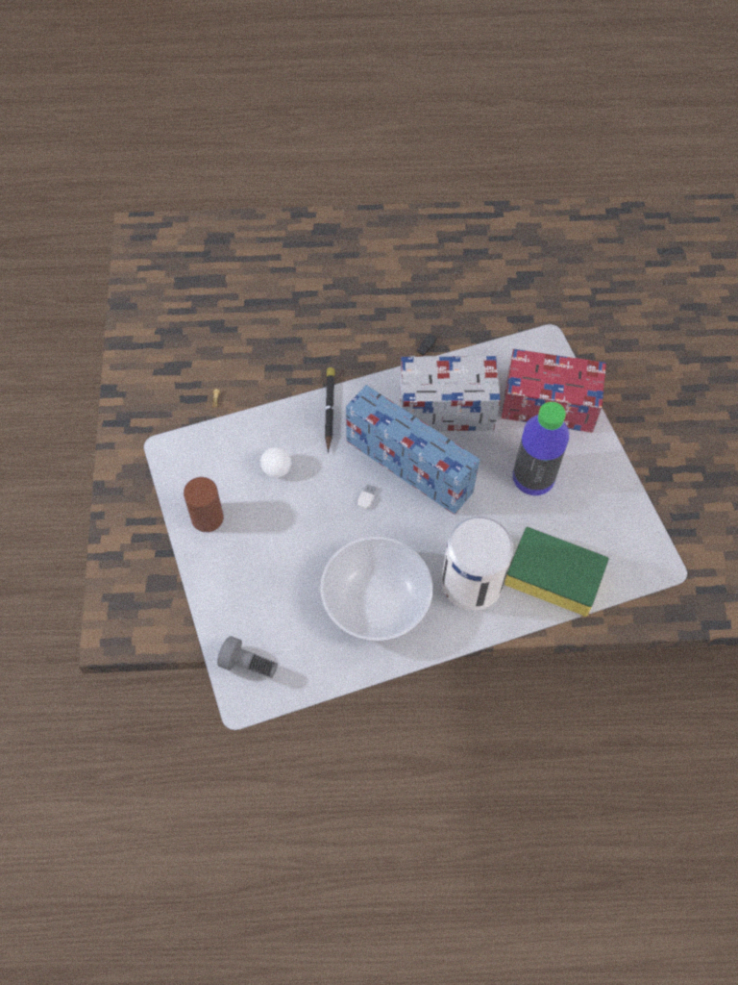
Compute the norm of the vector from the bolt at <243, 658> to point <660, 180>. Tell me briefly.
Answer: It's about 1.73 m.
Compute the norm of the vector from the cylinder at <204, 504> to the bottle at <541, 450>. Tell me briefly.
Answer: It's about 0.40 m.
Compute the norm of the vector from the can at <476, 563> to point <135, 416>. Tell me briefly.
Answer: It's about 0.51 m.
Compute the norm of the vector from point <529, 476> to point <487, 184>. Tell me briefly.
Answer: It's about 1.33 m.
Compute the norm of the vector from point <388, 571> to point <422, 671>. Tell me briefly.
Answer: It's about 0.66 m.
